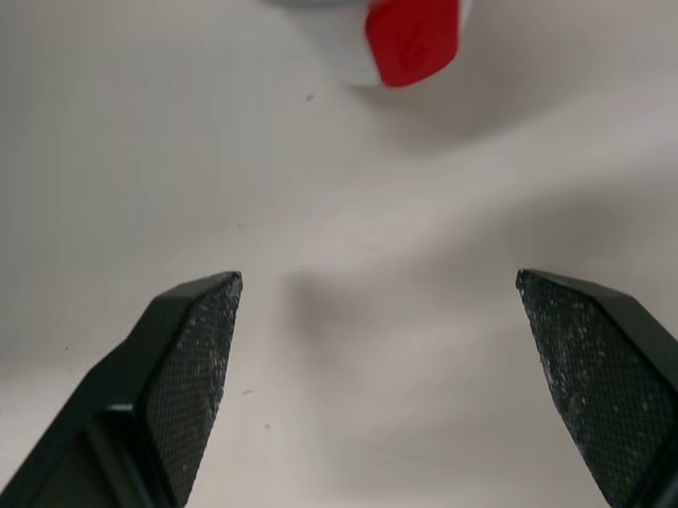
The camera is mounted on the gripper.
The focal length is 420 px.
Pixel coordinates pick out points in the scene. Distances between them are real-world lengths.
How far would I have to move to get from point (152, 337) to point (627, 454) in a straight line? Roughly is fine. Use a full sentence. The segment joining point (152, 337) and point (627, 454) has a length of 77 millimetres.
distance from camera to point (152, 337)? Roughly is fine. Tell me briefly. Measured from the camera, point (152, 337) is 65 millimetres away.
How far away from the viewer does point (370, 334) sit? Roughly is fine. Tell me briefly. From the lens, point (370, 334) is about 117 millimetres away.
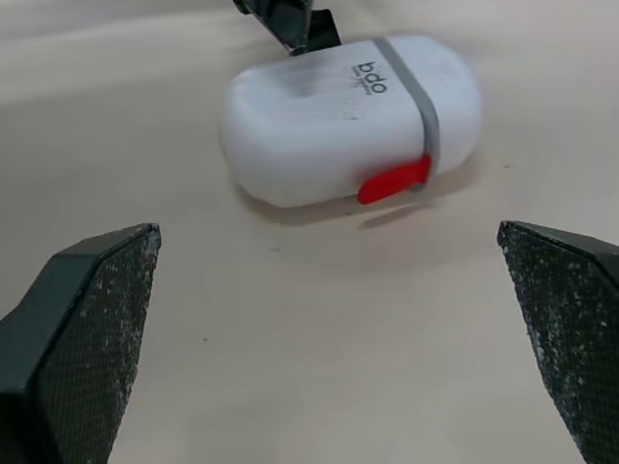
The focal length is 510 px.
How far would I have to move to get from point (433, 182) to point (377, 208) in a straight line? Roughly is fine. Use a full sentence. The segment joining point (433, 182) and point (377, 208) has a length of 31 millimetres.
distance from camera to point (433, 182)? Roughly is fine. Tell me briefly. Measured from the camera, point (433, 182) is 230 millimetres away.
How far away from the viewer does point (377, 208) sit? Roughly is fine. Tell me briefly. From the lens, point (377, 208) is about 219 millimetres away.
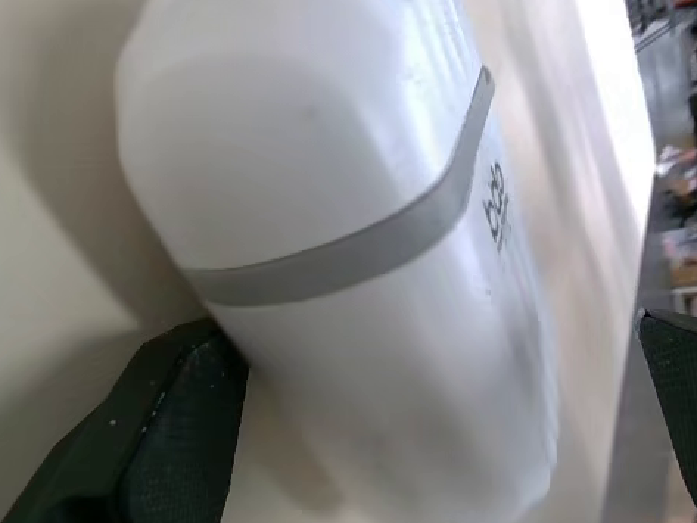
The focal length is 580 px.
How far would I have to move to get from point (183, 230) to point (146, 419) in a straight line? Roughly is fine. Use a full sentence. The segment joining point (183, 230) and point (146, 419) has a length of 23 millimetres.
distance from camera to point (394, 257)? Roughly is fine. Tell me briefly. Measured from the camera, point (394, 257) is 69 millimetres away.
How far away from the viewer does point (146, 419) sit? Roughly is fine. Tell me briefly. From the lens, point (146, 419) is about 64 millimetres away.
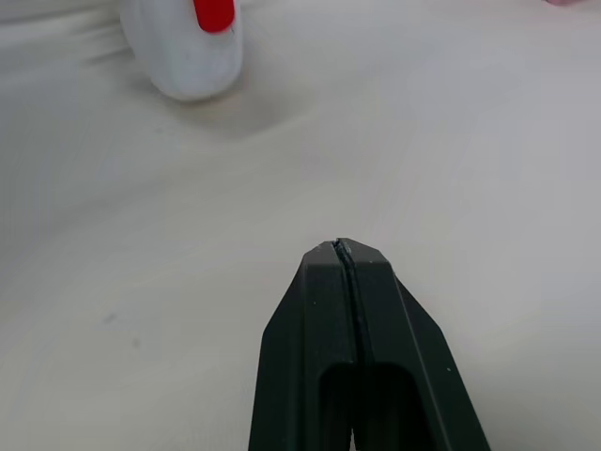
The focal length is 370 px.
How far would I have to move to get from point (358, 263) to point (317, 292) in a straight line? Roughly is fine. Use a full sentence. The segment joining point (358, 263) and point (317, 292) has a length of 11 millimetres.
distance from camera to point (358, 263)? Roughly is fine. Tell me briefly. Measured from the camera, point (358, 263) is 74 millimetres away.
How far away from the viewer does point (351, 283) sit? Roughly is fine. Tell me briefly. From the lens, point (351, 283) is about 70 millimetres away.
